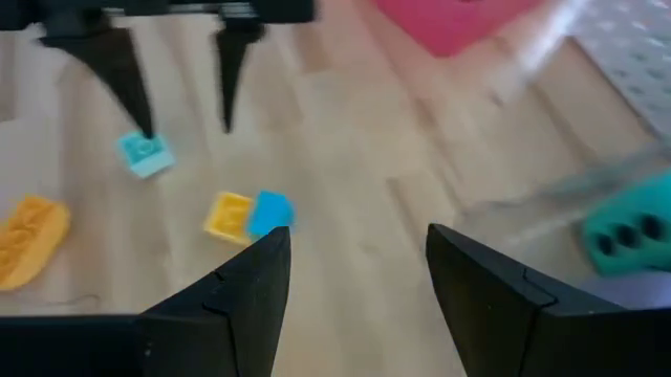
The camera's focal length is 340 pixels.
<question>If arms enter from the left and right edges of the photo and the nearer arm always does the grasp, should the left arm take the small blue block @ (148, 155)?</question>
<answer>Yes</answer>
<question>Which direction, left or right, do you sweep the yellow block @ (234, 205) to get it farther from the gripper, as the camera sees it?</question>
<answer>Left</answer>
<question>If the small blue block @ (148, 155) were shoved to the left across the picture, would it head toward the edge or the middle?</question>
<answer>The edge</answer>
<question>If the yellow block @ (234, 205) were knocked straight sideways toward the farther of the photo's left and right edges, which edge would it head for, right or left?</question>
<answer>Right</answer>
